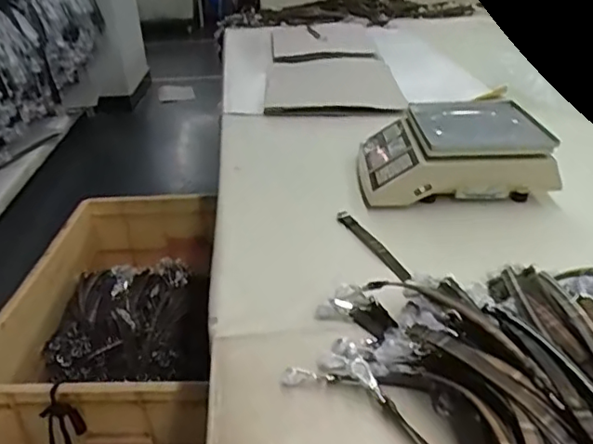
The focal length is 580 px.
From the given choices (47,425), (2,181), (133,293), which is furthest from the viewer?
(2,181)

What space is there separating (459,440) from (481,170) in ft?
1.76

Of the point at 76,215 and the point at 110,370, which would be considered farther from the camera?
the point at 76,215

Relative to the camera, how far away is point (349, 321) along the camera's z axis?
0.71 metres

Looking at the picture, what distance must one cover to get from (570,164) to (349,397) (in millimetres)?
718

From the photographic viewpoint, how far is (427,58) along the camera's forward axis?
199.5 centimetres

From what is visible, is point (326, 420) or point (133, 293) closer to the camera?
point (326, 420)

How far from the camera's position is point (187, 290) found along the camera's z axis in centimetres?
141.6

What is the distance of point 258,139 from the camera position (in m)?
1.23

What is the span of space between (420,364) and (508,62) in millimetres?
1130

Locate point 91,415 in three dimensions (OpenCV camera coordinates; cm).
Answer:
(-38.0, 35.9, 106.9)

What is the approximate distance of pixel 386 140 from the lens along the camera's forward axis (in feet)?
3.64

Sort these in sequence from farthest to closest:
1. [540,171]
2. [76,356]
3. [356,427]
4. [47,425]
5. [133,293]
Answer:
[133,293] → [76,356] → [47,425] → [540,171] → [356,427]

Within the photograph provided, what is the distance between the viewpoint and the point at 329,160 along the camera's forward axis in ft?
3.68

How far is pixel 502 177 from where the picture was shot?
38.17 inches

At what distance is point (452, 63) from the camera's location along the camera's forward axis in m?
1.99

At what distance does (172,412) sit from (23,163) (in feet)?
5.86

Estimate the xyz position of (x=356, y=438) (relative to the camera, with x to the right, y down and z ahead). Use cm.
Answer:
(5.7, 20.5, 54.6)

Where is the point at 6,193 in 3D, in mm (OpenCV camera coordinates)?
(-1142, -111, 2270)

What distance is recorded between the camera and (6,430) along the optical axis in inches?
42.06

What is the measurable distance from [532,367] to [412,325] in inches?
5.34

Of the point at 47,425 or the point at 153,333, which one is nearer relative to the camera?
the point at 47,425

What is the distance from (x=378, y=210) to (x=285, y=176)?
0.18 metres
